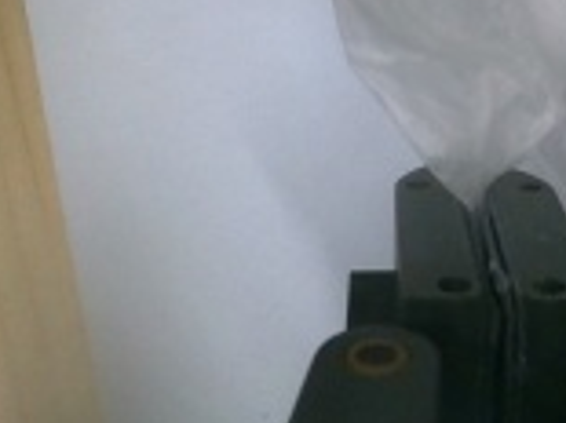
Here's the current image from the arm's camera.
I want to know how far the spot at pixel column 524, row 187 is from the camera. 10.7 cm.
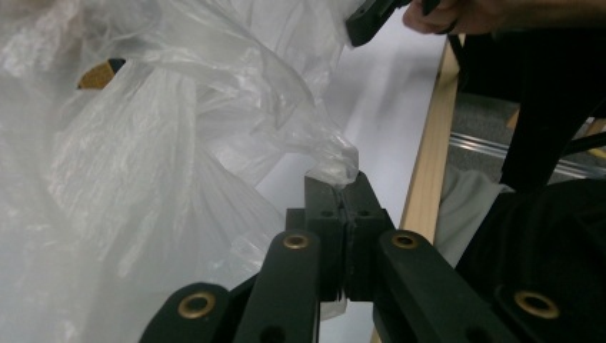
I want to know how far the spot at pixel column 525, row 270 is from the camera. 25.4 cm.
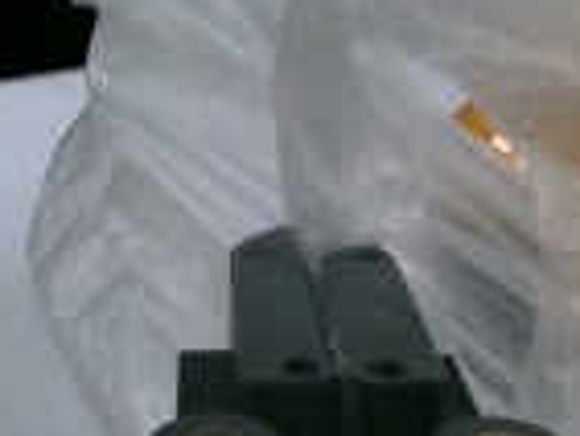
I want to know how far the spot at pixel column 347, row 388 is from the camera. 8.2 cm.
